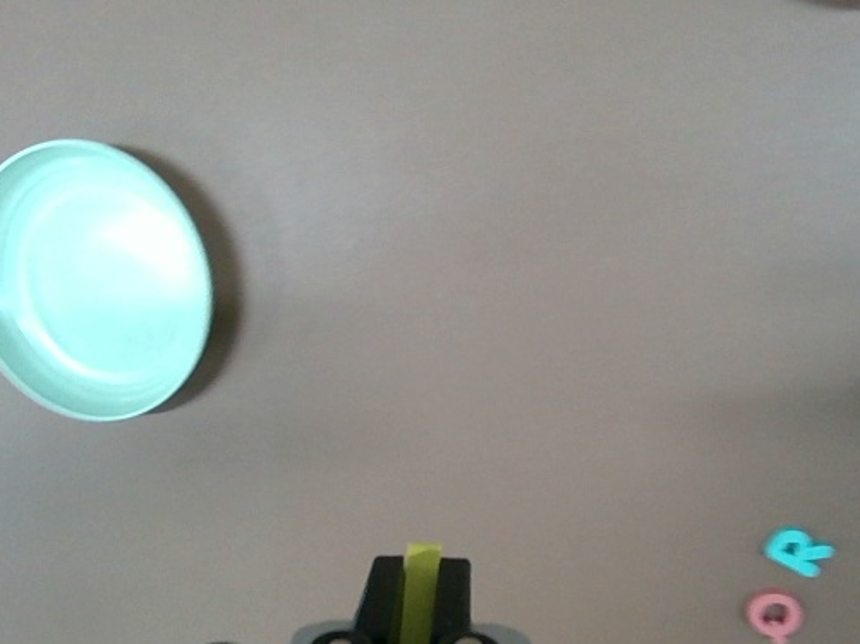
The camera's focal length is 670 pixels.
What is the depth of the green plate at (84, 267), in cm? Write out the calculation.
True size ≈ 20.0 cm
Edges: (21, 151), (150, 409)
Apparent size = √((150 - 21)² + (409 - 151)²) = 288 px
Depth = focal length × true size / apparent size = 670 × 20.0 / 288 = 46.5 cm
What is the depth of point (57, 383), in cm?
50.7
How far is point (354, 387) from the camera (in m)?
0.477
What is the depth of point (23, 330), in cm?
50.6
